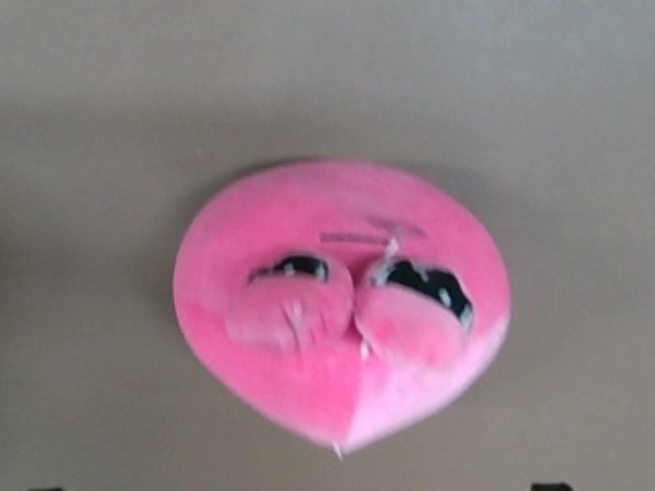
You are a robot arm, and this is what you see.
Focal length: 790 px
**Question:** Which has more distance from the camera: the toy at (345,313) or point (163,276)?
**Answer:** Point (163,276), by depth.

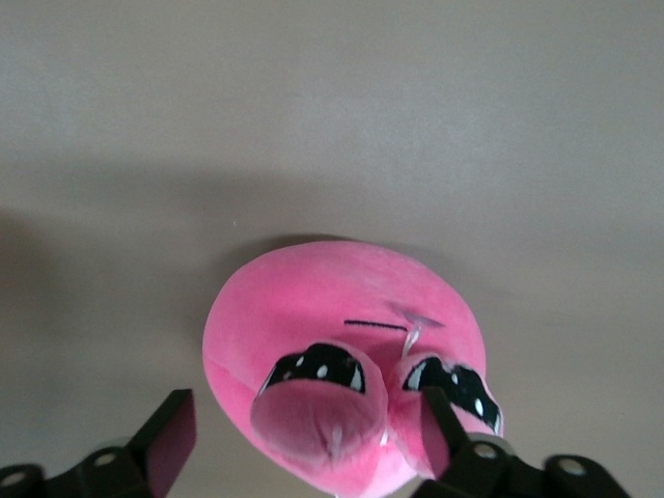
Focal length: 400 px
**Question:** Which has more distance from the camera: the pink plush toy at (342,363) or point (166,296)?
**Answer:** Point (166,296), by depth.

